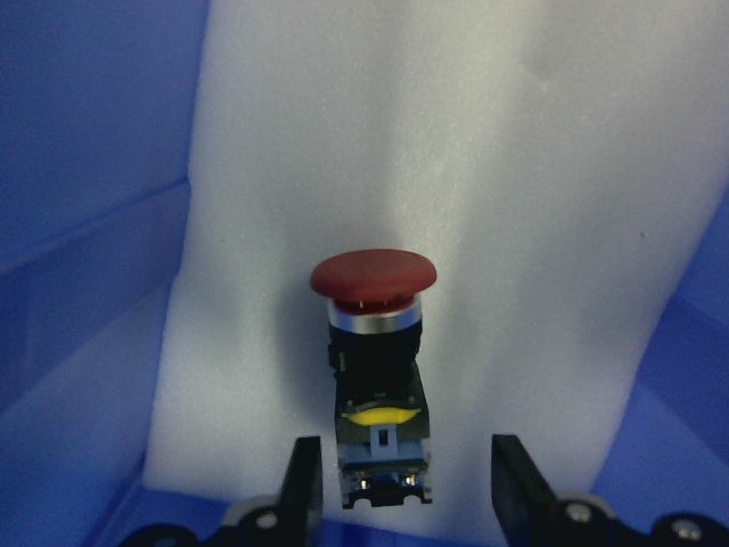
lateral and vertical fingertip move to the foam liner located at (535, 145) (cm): 4.3 right and 9.7 up
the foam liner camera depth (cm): 17.3
